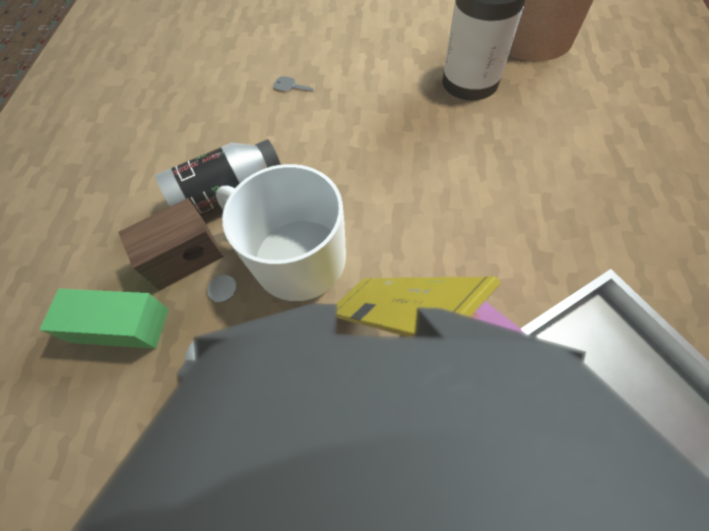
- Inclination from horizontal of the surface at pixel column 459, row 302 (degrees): 55
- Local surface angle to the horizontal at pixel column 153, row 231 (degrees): 0
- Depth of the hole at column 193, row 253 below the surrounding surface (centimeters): 1
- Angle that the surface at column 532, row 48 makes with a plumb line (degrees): 1
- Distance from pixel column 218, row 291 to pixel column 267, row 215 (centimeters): 8
